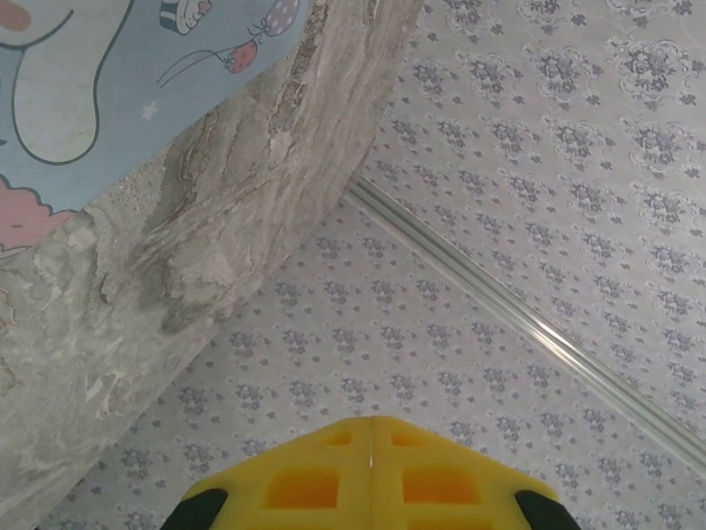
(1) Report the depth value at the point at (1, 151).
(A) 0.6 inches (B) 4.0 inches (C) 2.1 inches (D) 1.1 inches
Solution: (B) 4.0 inches
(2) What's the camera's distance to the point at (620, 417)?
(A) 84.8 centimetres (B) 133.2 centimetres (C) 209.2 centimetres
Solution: (A) 84.8 centimetres
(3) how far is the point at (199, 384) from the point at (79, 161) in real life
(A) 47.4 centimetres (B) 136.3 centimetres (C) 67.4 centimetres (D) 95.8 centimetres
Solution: (C) 67.4 centimetres
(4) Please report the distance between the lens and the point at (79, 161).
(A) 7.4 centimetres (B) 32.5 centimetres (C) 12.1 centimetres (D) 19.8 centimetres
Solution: (C) 12.1 centimetres
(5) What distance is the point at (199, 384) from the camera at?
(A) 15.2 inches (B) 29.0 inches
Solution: (B) 29.0 inches
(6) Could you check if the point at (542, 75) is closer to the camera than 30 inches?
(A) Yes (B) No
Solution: (A) Yes
